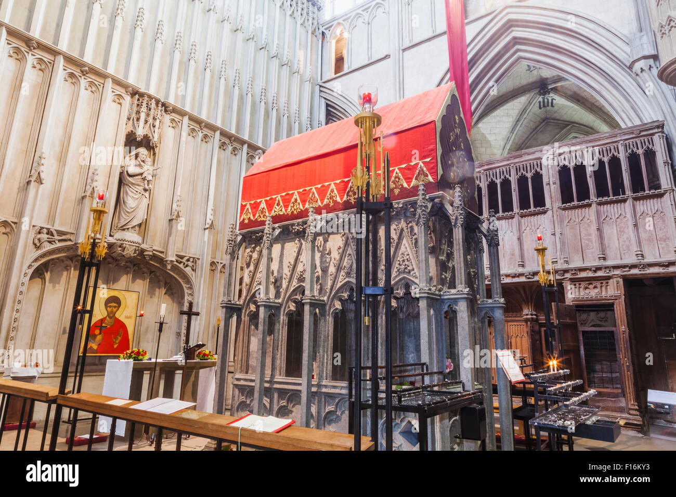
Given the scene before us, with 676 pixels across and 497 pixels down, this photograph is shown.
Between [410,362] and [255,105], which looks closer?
[410,362]

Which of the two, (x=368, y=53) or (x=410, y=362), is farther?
(x=368, y=53)

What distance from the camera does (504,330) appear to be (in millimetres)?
4211

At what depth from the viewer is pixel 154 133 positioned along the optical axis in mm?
9562

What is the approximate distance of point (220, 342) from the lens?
5258 millimetres

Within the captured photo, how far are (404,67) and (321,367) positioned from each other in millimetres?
11389

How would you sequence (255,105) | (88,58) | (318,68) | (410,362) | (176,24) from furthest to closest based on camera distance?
(318,68)
(255,105)
(176,24)
(88,58)
(410,362)

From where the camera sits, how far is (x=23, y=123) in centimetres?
778

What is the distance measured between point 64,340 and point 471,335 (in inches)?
309

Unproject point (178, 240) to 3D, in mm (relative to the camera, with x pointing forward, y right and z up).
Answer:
(9789, -3927, 185)

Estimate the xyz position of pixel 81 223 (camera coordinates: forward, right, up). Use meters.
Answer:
(8.09, -5.21, 0.51)

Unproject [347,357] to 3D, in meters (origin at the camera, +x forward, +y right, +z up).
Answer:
(5.52, 0.13, -1.52)

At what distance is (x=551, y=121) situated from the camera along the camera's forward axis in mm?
16406

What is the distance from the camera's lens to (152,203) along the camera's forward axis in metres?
9.45

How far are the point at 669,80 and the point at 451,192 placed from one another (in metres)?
6.17

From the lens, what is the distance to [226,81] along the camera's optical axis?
11.8 m

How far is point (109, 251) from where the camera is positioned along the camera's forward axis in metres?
8.45

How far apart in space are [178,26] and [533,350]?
13096 millimetres

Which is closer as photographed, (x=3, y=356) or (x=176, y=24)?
(x=3, y=356)

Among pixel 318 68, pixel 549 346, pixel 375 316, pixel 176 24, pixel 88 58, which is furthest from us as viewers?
pixel 318 68

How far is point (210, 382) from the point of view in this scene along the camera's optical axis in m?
6.79

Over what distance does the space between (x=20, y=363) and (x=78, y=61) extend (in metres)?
6.23

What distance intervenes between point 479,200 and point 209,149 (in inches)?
325
